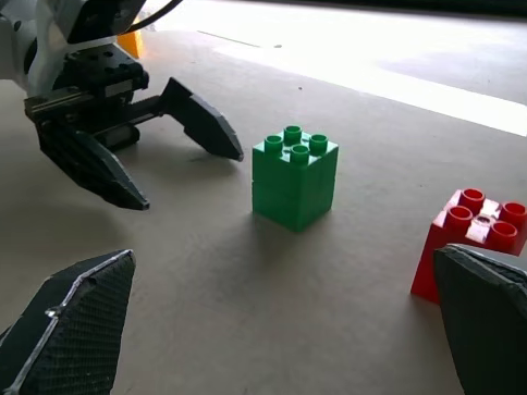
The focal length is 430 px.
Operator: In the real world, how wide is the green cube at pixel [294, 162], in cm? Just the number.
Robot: 4.2
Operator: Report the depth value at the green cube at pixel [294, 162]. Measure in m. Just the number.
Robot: 0.202
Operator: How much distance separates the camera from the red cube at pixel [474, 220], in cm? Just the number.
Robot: 17.0
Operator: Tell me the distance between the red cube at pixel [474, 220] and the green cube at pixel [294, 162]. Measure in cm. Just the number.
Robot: 8.0
